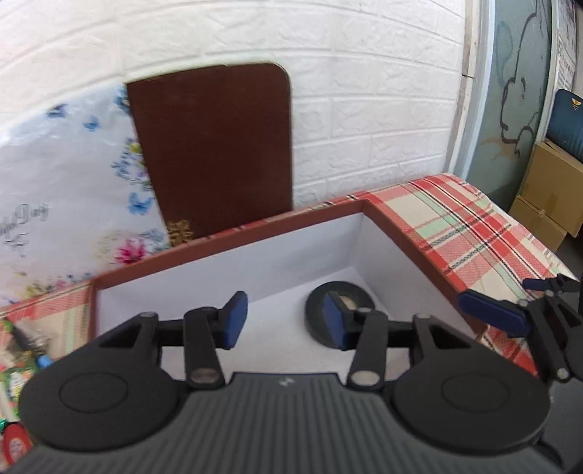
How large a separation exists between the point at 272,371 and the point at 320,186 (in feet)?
1.09

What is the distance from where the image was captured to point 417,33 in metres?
0.36

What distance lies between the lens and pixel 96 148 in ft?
0.84

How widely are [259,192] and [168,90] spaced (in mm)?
198

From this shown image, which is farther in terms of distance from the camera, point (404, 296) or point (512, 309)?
point (404, 296)

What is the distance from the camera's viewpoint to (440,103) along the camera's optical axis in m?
0.49

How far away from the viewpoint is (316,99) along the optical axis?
0.38 meters

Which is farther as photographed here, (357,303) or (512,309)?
(357,303)

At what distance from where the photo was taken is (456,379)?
5.2 centimetres

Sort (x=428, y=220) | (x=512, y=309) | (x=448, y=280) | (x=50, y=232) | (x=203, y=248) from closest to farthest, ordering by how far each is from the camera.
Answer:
1. (x=512, y=309)
2. (x=448, y=280)
3. (x=203, y=248)
4. (x=50, y=232)
5. (x=428, y=220)

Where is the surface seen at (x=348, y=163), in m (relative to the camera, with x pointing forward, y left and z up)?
(0.480, -0.119, 0.130)

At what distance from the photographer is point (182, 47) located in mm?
255

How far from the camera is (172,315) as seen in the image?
25.1 centimetres

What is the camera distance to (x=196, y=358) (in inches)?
2.65

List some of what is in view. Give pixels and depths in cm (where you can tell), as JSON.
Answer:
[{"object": "red plaid cloth", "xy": [456, 233], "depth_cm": 38.1}, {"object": "tape", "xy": [343, 297]}, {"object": "floral white bag", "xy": [66, 190], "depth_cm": 25.9}]

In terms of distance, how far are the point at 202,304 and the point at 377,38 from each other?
1.547 feet

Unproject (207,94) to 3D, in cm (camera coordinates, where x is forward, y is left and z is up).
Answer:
(29.0, 9.2, 16.9)

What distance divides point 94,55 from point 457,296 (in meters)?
0.44
